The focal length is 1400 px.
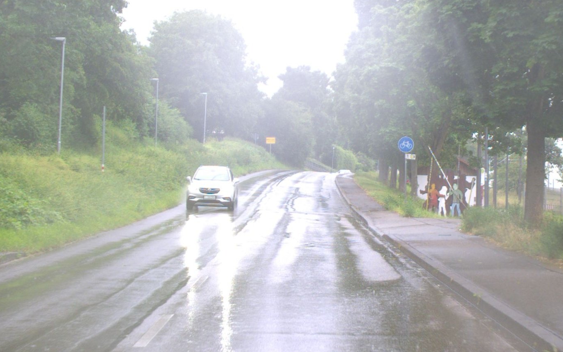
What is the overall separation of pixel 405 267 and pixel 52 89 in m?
40.0

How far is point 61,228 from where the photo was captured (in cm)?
2970

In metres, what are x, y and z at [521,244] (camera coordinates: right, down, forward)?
(4.67, 1.33, 27.20)

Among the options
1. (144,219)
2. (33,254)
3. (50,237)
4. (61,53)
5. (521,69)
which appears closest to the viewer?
(33,254)

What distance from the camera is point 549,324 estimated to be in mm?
13516

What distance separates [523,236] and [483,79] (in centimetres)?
482

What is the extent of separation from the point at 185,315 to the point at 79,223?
16.9 m

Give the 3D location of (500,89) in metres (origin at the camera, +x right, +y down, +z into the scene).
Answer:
(5.22, -2.04, 33.32)

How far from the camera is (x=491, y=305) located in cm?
1653

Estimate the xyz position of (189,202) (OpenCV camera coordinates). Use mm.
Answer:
(-3608, 1036, 55235)

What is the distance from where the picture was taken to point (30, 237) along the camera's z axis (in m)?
26.2

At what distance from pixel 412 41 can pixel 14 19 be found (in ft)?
51.7

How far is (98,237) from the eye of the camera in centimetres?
3177

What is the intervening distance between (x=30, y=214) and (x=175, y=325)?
51.8 feet

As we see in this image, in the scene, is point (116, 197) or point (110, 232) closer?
point (110, 232)

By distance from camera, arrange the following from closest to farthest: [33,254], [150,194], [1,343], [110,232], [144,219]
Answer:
[1,343] → [33,254] → [110,232] → [144,219] → [150,194]

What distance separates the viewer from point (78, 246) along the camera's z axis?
94.4 ft

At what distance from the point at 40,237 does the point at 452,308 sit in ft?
39.9

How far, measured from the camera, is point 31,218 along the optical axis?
97.2 ft

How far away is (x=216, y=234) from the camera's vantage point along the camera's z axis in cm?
5285

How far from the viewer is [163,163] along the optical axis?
216 feet

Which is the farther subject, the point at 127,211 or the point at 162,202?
the point at 162,202

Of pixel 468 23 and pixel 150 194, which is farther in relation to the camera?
pixel 150 194
